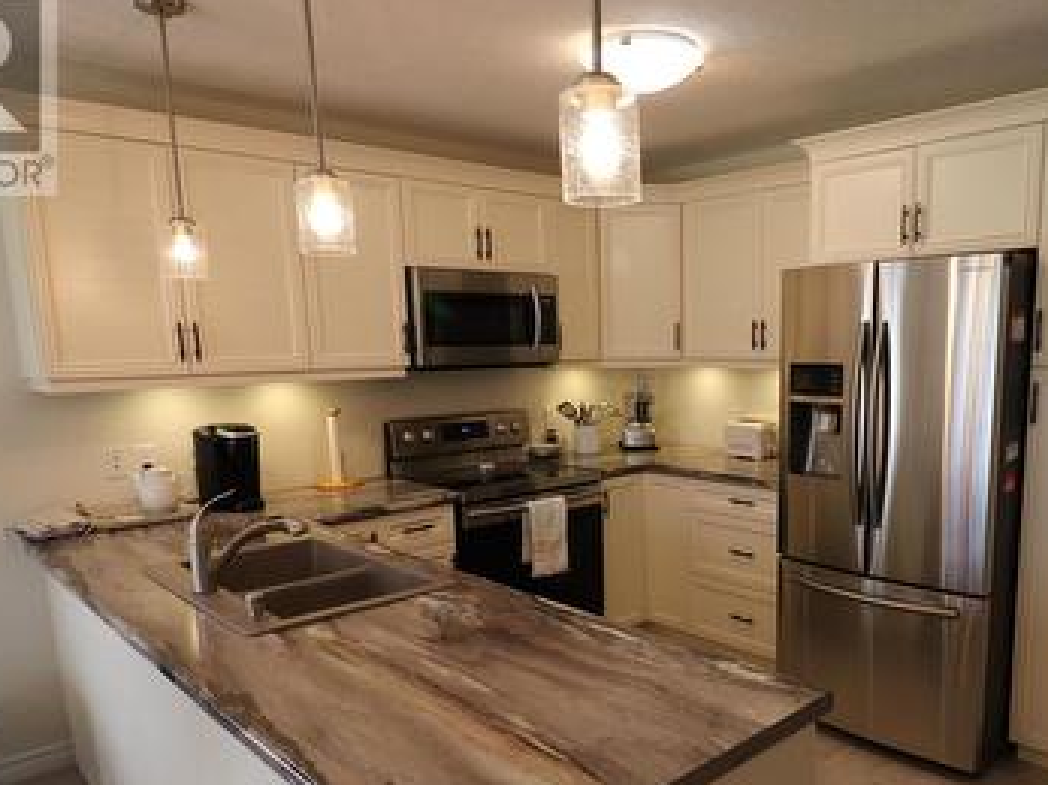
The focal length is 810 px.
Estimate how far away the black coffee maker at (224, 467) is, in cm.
313.5
